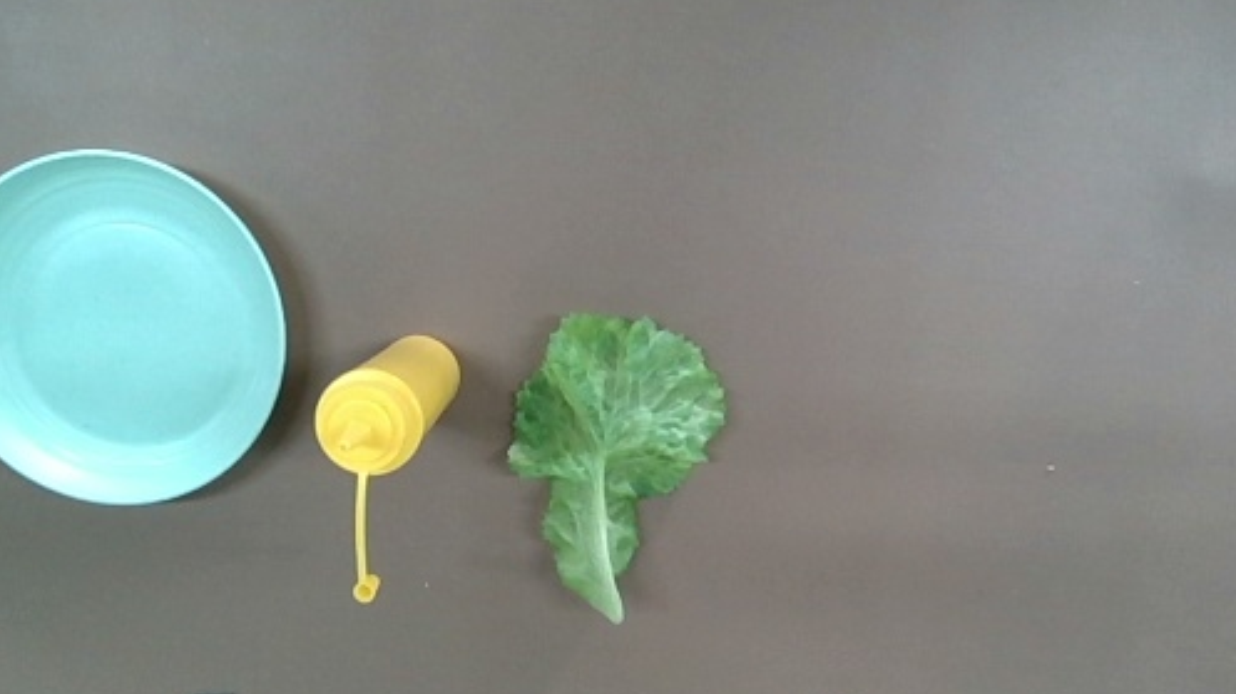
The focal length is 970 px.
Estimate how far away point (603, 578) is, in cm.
54.3
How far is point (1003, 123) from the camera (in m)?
0.534
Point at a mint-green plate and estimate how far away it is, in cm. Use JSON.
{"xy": [105, 329], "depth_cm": 55.4}
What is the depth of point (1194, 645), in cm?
58.9
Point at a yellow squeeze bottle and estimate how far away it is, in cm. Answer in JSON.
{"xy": [384, 406], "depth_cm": 41.1}
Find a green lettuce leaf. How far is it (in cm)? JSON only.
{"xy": [610, 429], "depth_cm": 54.4}
